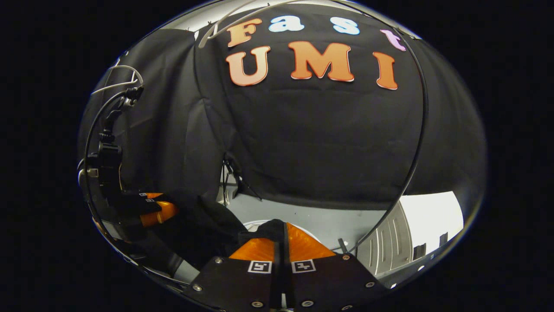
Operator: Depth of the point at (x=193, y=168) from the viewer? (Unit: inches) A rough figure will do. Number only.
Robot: 37
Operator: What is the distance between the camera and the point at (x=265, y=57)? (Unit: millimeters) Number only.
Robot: 691
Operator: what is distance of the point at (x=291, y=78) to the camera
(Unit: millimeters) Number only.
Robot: 737
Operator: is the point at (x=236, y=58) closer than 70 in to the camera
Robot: Yes.
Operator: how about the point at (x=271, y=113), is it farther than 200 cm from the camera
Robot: No.
